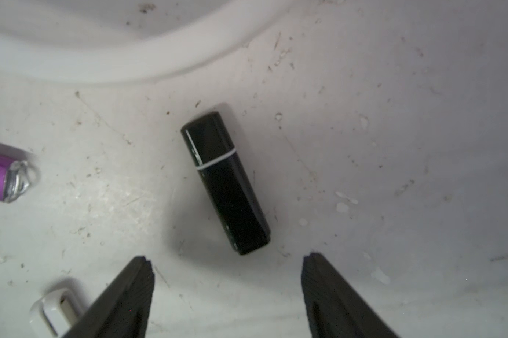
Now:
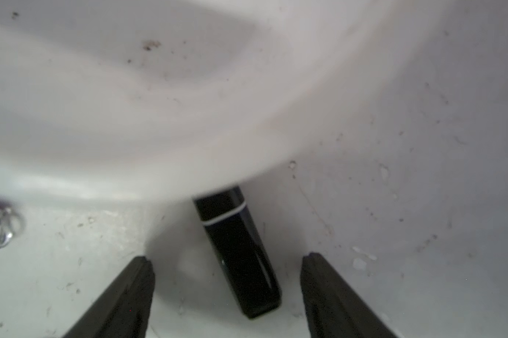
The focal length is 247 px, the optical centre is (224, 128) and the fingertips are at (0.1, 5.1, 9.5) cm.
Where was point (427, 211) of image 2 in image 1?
[405, 158]
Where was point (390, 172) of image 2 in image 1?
[370, 122]
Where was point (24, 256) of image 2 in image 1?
[40, 204]
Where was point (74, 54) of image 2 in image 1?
[77, 18]
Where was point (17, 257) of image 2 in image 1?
[34, 204]
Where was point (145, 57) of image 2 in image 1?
[141, 19]
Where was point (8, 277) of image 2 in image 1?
[27, 222]
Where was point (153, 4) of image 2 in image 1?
out of view
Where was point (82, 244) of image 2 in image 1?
[90, 193]
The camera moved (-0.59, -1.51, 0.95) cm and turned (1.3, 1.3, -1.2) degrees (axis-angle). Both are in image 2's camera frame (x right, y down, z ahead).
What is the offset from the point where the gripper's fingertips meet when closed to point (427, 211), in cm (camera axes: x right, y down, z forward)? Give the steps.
In image 1: (405, 158)
Lens distortion: small
Corrected for the turn = (405, 158) rotated by (-1.3, -1.3, 1.2) degrees = (396, 167)
Shift in y = 167 - 211 = -44 px
Pixels from centre = 167 - 128 = 39 px
Depth = (focal length * move down - pixels from centre * move ahead) / shift = (247 * (-1.51) - 39 * 0.95) / (-44) = (-372.97 - 37.05) / (-44) = -410.02 / (-44) = 9.3 cm
Right of the camera: about 7.7 cm
Down from the camera: about 2.9 cm
Offset = (right, down, depth) - fingertips = (7.7, 2.9, 9.3) - (0.1, 5.1, 9.5) = (7.6, -2.2, -0.2) cm
Is that point where the fingertips would close? no
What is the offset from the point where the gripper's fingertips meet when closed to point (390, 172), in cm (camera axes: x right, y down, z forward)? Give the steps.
In image 1: (370, 122)
Lens distortion: small
Corrected for the turn = (370, 122) rotated by (-1.3, -1.3, 1.2) degrees = (363, 131)
Shift in y = 131 - 172 = -41 px
Pixels from centre = 131 - 128 = 3 px
Depth = (focal length * move down - pixels from centre * move ahead) / shift = (247 * (-1.51) - 3 * 0.95) / (-41) = (-372.97 - 2.85) / (-41) = -375.82 / (-41) = 9.2 cm
Right of the camera = (x - centre x) * depth / focal length = (390 - 224) * 9.2 / 247 = 6.2 cm
Down from the camera = (y - centre y) * depth / focal length = (172 - 128) * 9.2 / 247 = 1.6 cm
Offset = (right, down, depth) - fingertips = (6.2, 1.6, 9.2) - (0.1, 5.1, 9.5) = (6.1, -3.5, -0.3) cm
Is that point where the fingertips would close? no
